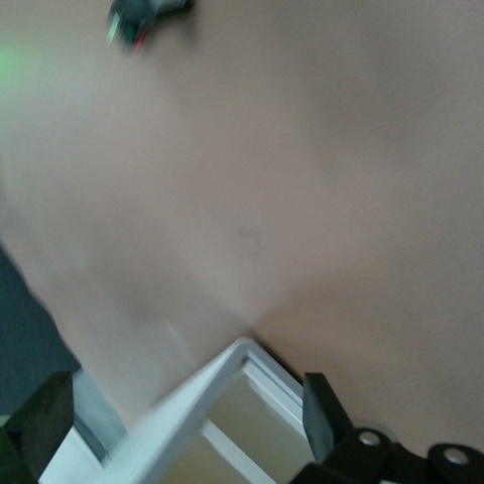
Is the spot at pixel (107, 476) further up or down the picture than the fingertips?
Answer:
down
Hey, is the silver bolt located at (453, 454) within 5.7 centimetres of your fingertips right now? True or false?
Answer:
false
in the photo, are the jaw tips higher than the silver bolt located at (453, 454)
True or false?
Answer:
true
